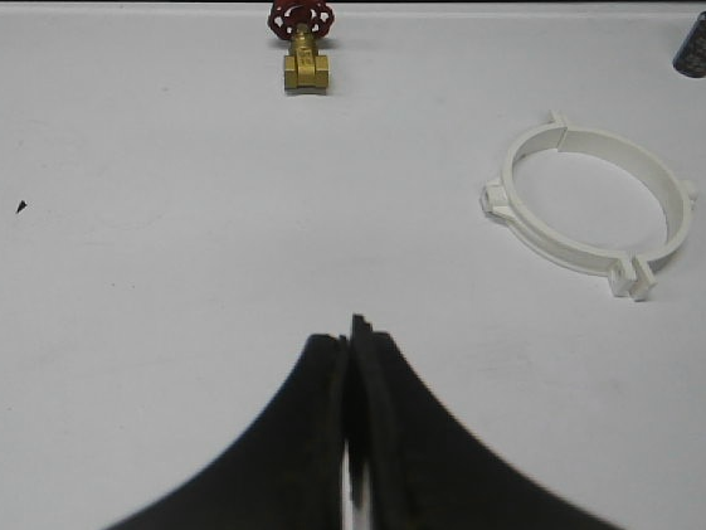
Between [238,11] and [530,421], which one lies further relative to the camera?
[238,11]

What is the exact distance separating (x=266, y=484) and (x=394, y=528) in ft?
0.050

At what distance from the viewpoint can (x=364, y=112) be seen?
0.469 metres

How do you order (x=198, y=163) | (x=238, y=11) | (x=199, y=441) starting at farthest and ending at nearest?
(x=238, y=11) > (x=198, y=163) > (x=199, y=441)

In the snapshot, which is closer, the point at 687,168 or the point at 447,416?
the point at 447,416

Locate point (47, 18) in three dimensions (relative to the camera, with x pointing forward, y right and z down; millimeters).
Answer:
(505, -254, -205)

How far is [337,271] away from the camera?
0.383 m

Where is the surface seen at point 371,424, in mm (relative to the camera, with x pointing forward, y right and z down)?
(88, 3, 22)

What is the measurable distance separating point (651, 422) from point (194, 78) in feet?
1.279

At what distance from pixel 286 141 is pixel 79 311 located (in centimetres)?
18.2

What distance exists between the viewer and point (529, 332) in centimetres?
36.8

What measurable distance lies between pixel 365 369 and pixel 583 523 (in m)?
0.046

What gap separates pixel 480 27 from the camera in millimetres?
542

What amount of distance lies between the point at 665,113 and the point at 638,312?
0.632ft

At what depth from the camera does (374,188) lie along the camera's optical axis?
0.425 metres

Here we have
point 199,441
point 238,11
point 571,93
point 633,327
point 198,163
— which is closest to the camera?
point 199,441

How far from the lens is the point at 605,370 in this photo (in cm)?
35.7

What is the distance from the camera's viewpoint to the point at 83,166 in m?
0.415

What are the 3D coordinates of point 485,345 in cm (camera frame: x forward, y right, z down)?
(36.1, 7.6, 4.6)

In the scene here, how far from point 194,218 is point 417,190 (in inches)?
5.97

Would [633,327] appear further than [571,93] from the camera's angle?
No

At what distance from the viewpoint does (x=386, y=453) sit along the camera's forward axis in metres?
0.078

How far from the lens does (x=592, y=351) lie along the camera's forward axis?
1.194 ft
